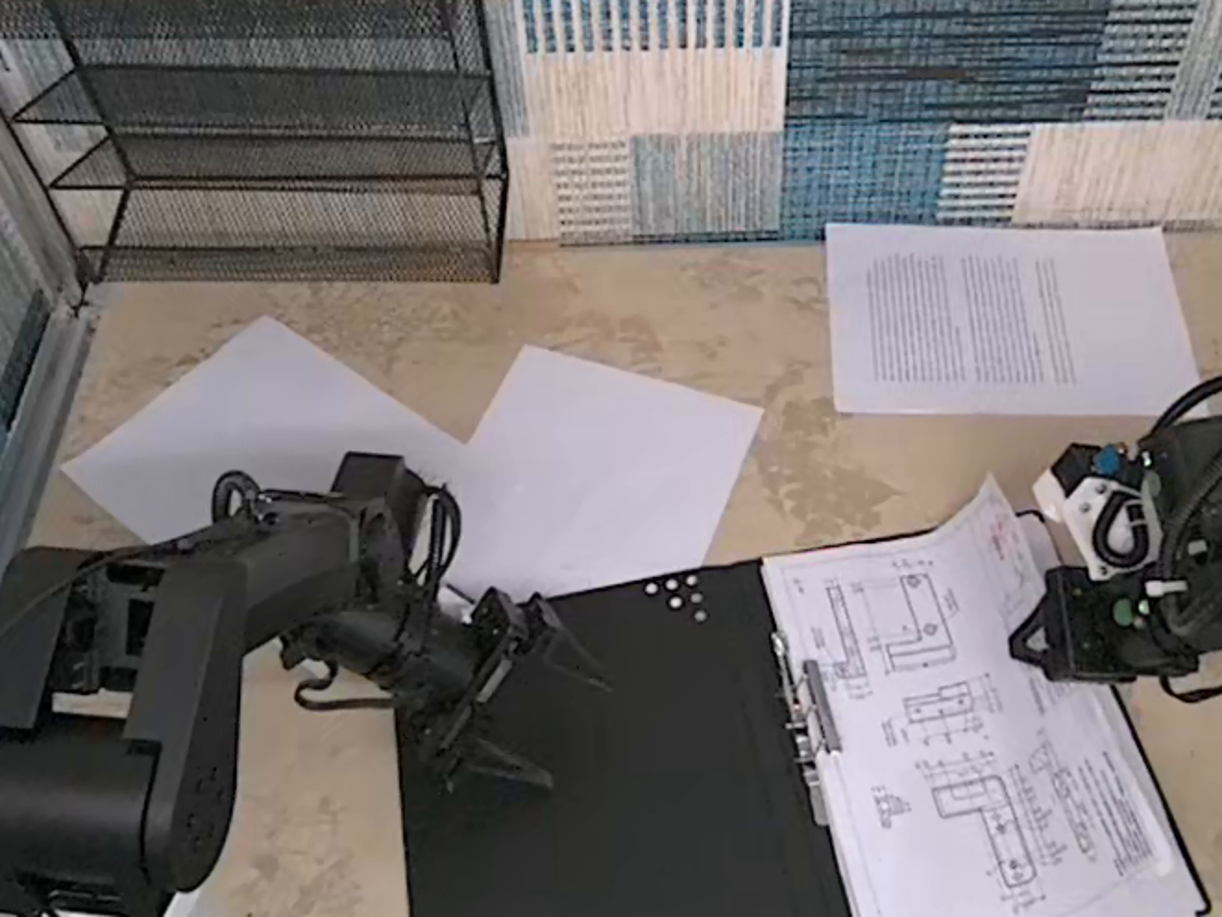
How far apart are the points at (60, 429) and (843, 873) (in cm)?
71.4
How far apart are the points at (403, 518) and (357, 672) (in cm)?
10.0
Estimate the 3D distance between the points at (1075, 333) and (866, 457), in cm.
22.5
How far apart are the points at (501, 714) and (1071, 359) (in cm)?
56.5
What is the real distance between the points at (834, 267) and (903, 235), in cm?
8.3
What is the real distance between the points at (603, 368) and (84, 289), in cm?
48.1
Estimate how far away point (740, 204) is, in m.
1.24
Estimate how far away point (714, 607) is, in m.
1.00
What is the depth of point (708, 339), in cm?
117.5
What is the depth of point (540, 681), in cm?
86.4
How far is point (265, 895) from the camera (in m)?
0.88
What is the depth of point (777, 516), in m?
1.06
